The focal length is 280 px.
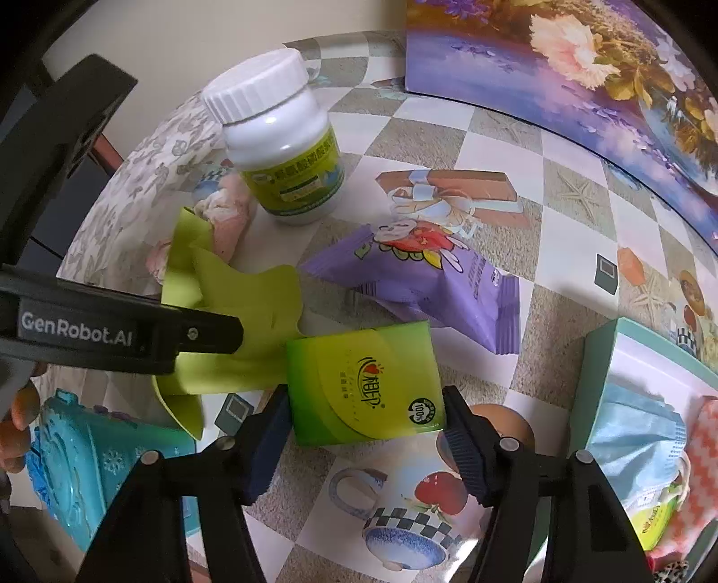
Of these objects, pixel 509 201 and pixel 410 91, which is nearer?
pixel 509 201

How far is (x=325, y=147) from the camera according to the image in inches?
4.82

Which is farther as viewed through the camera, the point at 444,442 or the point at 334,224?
the point at 334,224

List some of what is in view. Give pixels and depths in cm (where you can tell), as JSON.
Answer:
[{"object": "teal box", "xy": [597, 359], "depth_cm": 9.5}, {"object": "blue face mask", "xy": [637, 431]}, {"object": "green tissue pack", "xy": [364, 386], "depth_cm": 10.6}, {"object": "purple snack bag", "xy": [426, 278], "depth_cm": 10.2}, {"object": "green label", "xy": [296, 180], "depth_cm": 12.6}, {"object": "teal plastic toy", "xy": [76, 458]}]

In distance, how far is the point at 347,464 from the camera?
0.389 feet

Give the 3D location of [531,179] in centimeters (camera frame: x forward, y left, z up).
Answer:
(15.4, -12.1, 9.8)

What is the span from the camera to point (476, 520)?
3.92 inches

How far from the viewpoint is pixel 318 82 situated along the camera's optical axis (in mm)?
243

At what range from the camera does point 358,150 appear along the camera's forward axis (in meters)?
0.18

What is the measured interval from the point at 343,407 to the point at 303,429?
0.02 m

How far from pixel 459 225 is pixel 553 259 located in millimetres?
62

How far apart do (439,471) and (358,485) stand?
3.9cm

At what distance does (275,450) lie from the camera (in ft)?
0.29

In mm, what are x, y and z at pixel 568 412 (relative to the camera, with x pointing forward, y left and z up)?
(108, -107, -50)

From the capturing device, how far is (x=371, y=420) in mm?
102

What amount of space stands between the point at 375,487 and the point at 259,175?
163 millimetres

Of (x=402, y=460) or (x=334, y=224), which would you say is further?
(x=334, y=224)

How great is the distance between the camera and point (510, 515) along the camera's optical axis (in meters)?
0.04
